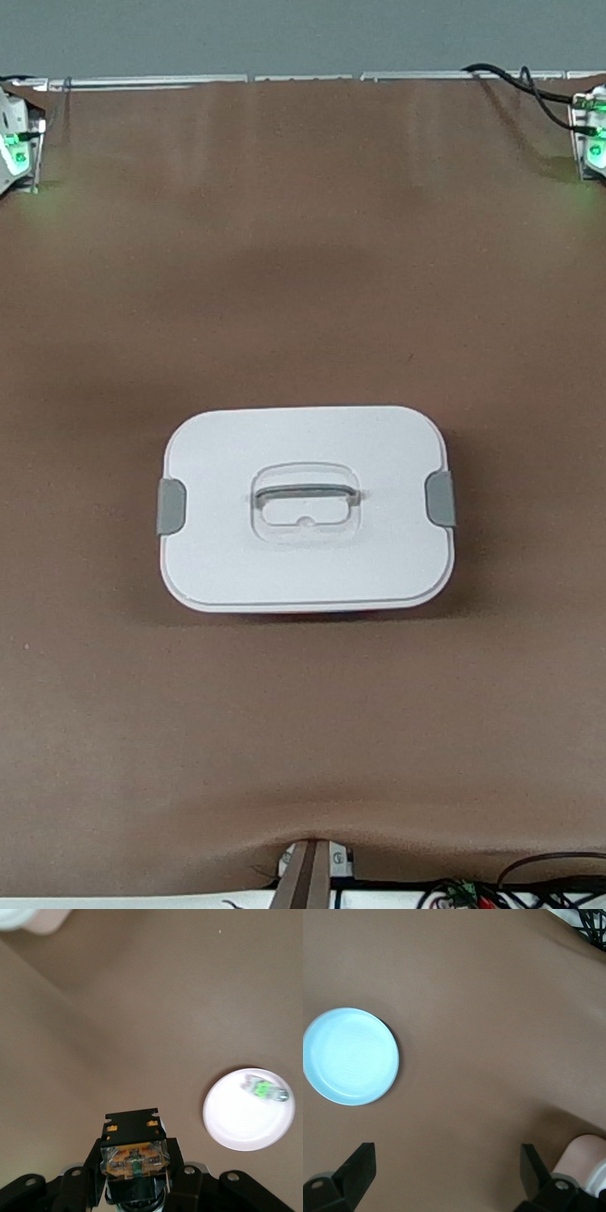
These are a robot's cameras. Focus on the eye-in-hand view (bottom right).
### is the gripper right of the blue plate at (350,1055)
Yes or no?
yes

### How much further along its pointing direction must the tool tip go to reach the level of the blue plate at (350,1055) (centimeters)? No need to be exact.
32 centimeters

